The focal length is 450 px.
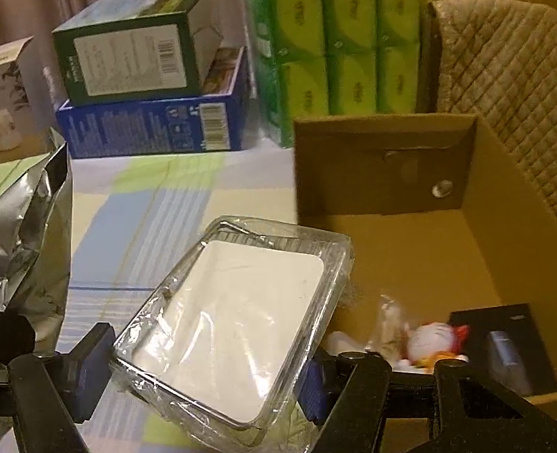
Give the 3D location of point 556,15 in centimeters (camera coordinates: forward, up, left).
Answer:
(64.6, 36.7, -52.0)

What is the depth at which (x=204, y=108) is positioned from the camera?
0.620 metres

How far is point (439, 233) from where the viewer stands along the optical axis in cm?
50.6

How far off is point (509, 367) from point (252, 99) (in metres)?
0.610

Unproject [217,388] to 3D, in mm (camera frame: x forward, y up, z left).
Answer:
(115, -43, 15)

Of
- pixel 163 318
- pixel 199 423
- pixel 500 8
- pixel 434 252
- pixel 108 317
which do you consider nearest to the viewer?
pixel 199 423

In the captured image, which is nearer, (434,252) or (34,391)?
(34,391)

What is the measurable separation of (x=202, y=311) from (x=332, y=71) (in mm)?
554

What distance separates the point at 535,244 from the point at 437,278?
0.127m

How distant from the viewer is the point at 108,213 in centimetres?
56.3

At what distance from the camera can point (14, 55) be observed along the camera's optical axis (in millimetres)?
591

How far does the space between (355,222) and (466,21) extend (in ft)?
1.372

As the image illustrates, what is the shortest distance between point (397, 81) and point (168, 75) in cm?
34.4

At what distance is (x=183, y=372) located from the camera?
11.9 centimetres

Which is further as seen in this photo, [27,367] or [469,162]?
[469,162]

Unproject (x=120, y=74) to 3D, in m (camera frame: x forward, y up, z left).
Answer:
(0.586, 0.214, 0.216)

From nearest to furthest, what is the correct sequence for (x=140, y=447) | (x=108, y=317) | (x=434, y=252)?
1. (x=140, y=447)
2. (x=108, y=317)
3. (x=434, y=252)

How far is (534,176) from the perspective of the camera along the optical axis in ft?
2.645

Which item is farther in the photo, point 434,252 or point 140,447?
point 434,252

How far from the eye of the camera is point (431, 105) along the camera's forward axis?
75.3cm

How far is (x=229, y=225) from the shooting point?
15.4 cm

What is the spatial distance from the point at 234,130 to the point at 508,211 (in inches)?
15.41

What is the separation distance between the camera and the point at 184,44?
56.0 cm
